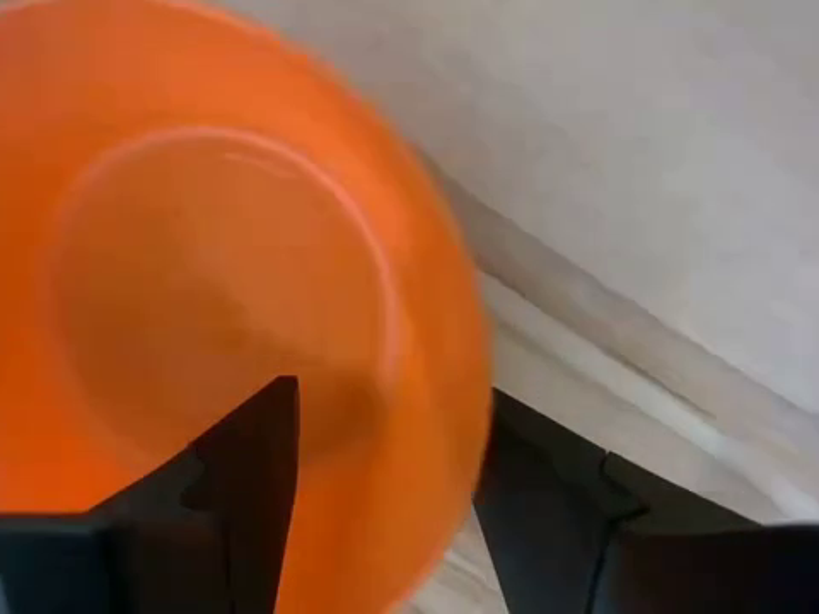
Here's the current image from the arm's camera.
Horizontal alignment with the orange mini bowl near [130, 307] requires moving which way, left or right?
left
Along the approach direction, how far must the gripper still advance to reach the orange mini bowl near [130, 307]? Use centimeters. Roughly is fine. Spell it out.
three centimetres
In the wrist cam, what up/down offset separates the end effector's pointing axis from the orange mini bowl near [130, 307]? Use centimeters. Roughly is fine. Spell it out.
up by one centimetre
